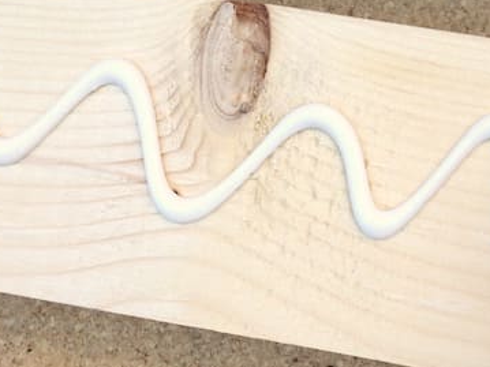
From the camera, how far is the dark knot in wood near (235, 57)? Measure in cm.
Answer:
42.0 centimetres
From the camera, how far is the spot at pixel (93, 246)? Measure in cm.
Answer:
41.8 centimetres
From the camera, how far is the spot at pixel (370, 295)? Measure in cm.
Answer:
41.0 centimetres
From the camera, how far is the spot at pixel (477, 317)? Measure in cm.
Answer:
40.8 centimetres
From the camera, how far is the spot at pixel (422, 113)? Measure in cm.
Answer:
41.6 centimetres
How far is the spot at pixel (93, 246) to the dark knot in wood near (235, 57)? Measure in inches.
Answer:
2.5 inches
